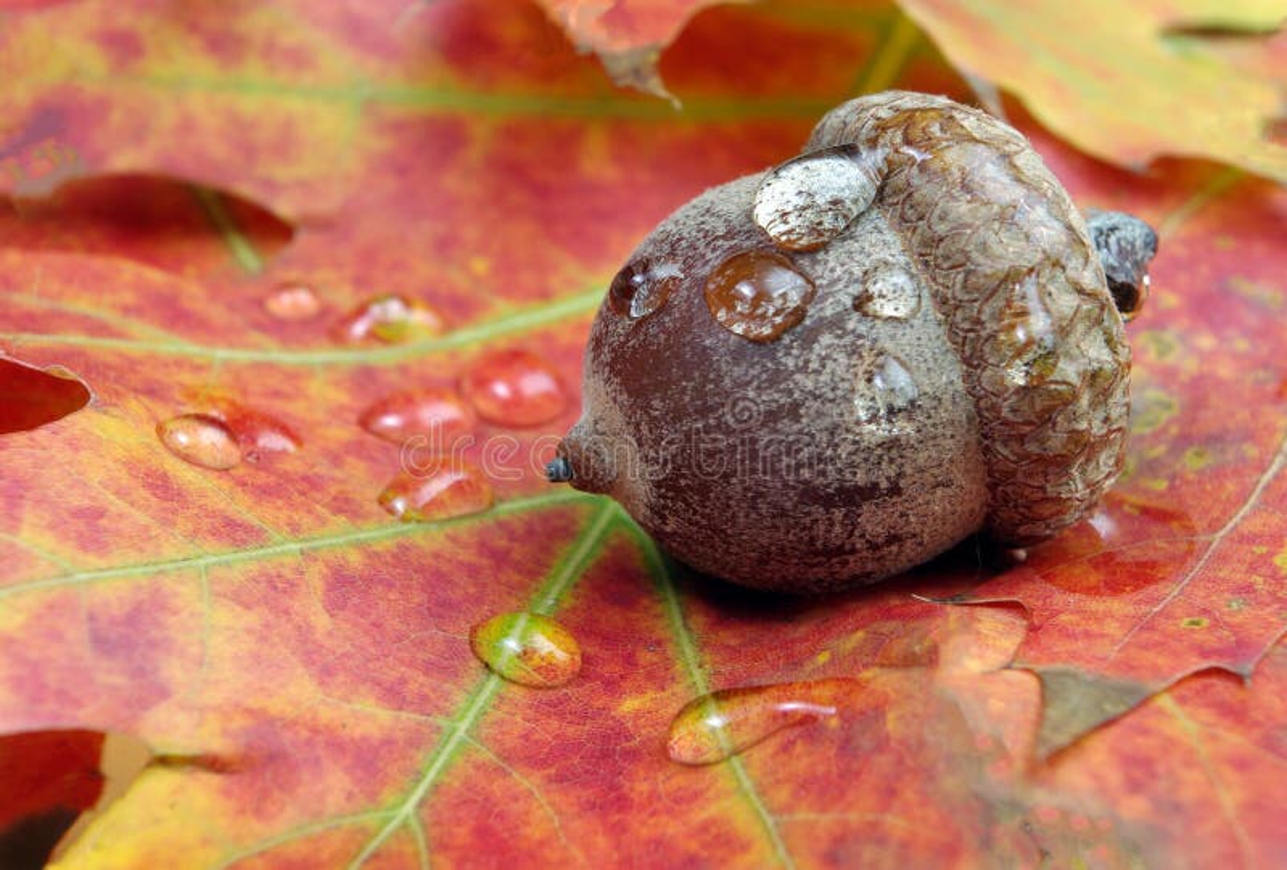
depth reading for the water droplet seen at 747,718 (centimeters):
6
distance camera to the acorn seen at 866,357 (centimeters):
7
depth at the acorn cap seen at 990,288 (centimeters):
7
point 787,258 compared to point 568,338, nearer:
point 787,258
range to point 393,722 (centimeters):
6
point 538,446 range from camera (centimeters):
8
